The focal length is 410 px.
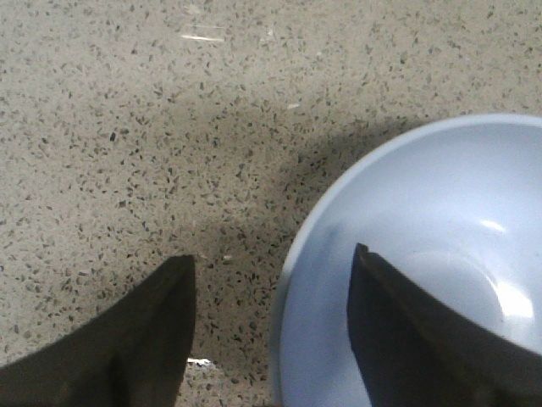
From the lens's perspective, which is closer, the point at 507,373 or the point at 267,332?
the point at 507,373

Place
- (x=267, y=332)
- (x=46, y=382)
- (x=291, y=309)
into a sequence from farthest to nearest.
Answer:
(x=267, y=332) → (x=291, y=309) → (x=46, y=382)

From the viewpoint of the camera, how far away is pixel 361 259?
110mm

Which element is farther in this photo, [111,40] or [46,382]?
[111,40]

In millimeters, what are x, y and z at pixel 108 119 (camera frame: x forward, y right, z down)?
(174, -68, -27)

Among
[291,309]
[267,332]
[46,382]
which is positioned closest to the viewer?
[46,382]

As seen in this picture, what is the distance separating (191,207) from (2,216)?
2.95 inches

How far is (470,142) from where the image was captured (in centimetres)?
12.8

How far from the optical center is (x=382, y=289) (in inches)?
3.73

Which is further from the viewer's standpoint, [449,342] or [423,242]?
[423,242]

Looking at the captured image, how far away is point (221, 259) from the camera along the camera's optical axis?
6.55 inches

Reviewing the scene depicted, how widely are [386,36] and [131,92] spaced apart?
0.113 meters

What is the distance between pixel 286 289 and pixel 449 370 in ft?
0.163

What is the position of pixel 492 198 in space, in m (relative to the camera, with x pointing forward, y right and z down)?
(0.155, 0.082, 0.005)

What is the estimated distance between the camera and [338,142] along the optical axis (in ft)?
0.576

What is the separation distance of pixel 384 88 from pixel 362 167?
7.8 cm

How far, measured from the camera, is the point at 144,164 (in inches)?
6.76

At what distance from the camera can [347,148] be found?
175 mm

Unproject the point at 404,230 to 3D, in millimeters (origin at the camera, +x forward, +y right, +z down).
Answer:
(163, 52, 18)

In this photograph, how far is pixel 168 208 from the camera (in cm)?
16.9

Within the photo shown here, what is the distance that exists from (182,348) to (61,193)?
0.099 metres

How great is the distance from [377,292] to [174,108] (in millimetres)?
117

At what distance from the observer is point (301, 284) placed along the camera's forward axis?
0.123 m
